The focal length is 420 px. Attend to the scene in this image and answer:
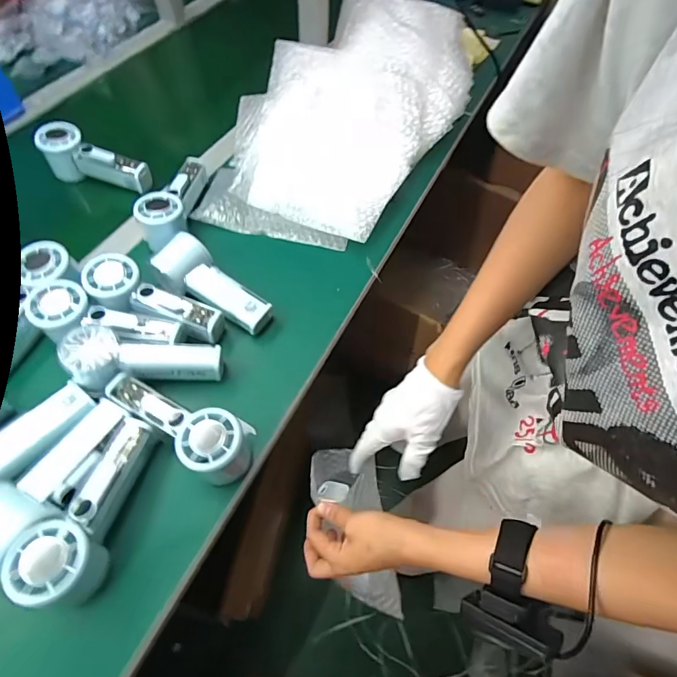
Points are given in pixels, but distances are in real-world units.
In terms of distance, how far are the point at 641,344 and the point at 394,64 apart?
60.6cm

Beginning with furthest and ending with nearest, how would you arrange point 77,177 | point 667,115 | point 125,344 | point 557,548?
point 77,177 > point 125,344 > point 557,548 > point 667,115

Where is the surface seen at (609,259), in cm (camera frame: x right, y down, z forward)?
(14.8, -4.3, 22.9)

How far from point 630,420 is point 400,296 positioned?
3.183 feet

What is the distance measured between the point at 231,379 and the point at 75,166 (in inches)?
15.90

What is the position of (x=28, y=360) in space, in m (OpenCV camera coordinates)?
(-0.332, 0.023, 0.450)

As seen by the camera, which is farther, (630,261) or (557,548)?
(557,548)

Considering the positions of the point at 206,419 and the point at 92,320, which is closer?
the point at 206,419

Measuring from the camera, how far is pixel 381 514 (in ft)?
1.260

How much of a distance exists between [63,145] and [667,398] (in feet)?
2.348

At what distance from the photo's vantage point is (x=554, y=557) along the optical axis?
1.059ft

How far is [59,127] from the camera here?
58.1 cm

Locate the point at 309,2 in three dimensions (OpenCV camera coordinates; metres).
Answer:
(-0.087, -1.002, 1.253)

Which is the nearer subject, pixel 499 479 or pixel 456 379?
pixel 456 379

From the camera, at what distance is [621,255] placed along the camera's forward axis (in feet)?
0.728

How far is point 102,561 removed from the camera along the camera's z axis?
1.212 feet

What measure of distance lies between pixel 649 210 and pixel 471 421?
0.366 meters

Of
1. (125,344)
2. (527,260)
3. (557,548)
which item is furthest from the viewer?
(125,344)

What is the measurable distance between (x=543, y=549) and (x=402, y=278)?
956mm

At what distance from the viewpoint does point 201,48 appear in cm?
106.0

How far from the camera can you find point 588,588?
305mm

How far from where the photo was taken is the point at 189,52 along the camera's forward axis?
1.068 m

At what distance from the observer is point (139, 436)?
1.305ft
